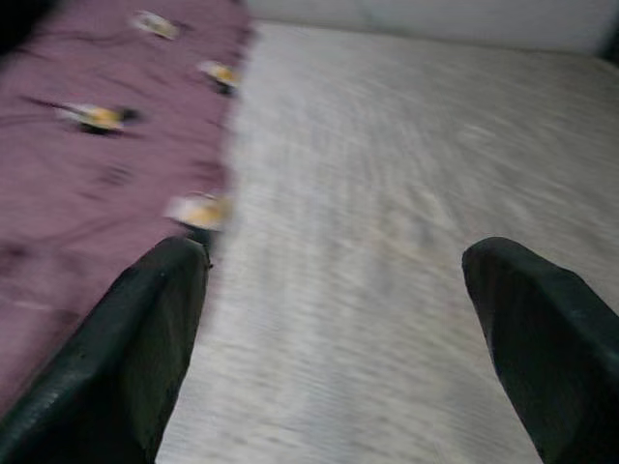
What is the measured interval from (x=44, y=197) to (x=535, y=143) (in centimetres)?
93.5

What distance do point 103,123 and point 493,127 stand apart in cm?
81.4

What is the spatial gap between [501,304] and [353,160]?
66.2 cm

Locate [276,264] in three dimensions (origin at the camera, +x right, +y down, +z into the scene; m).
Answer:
(-0.046, 0.049, 0.536)

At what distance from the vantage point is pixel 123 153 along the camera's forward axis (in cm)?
65.1

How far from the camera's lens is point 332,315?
48.4cm

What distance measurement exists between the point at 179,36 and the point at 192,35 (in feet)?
0.112

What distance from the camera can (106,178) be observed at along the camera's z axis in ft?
1.959

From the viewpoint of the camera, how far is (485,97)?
1016 mm

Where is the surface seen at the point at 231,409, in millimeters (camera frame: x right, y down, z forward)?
(-78, 181, 395)

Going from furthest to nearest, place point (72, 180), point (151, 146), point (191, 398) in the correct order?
1. point (151, 146)
2. point (72, 180)
3. point (191, 398)

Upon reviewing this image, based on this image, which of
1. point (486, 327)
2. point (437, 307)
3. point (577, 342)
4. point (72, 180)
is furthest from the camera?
point (72, 180)

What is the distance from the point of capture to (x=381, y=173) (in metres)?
0.713

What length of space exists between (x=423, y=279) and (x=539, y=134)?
1.913ft

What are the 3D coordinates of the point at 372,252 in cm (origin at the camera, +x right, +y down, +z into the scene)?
(9.0, 3.5, 56.8)

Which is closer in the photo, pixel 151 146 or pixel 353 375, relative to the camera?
pixel 353 375

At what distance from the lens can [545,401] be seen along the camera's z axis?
2.84 inches

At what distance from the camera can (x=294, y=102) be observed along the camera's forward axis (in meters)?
0.880

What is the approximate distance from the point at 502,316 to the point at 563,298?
1.9cm

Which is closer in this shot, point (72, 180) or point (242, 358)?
point (242, 358)

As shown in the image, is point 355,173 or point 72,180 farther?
point 355,173

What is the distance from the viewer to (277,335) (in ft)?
1.503

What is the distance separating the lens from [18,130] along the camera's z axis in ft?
2.242
